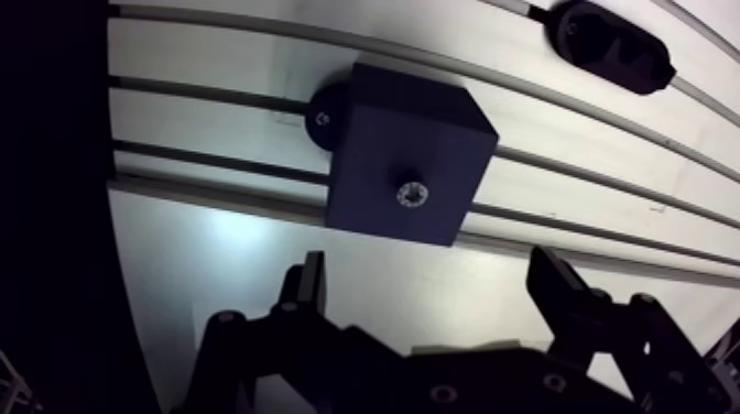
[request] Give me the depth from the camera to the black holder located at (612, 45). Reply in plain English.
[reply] From the lens, the black holder located at (612, 45) is about 19.7 centimeters away.
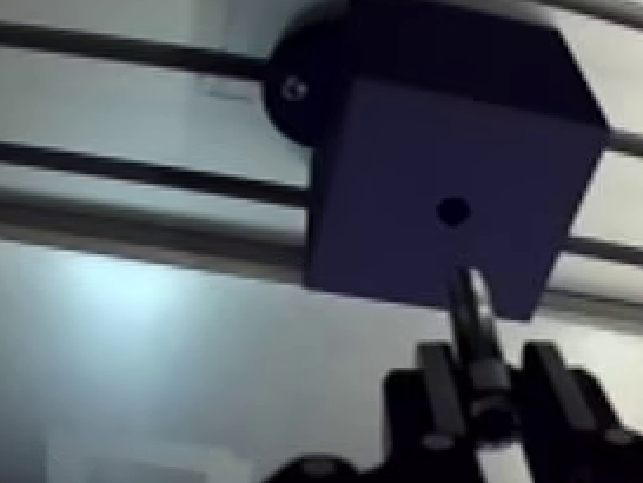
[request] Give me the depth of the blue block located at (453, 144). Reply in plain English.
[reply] From the lens, the blue block located at (453, 144) is about 24.8 centimeters away.
